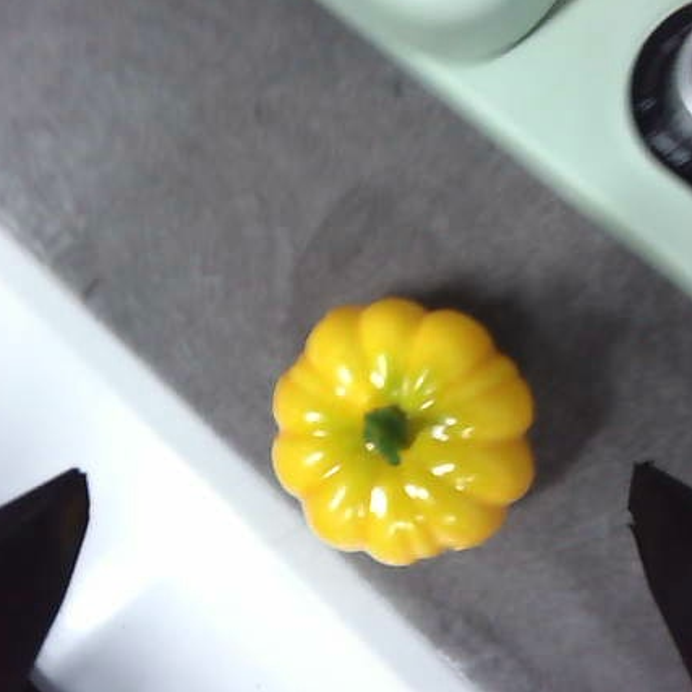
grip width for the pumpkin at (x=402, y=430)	72mm
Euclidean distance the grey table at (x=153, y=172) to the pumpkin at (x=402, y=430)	149mm
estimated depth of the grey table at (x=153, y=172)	284mm
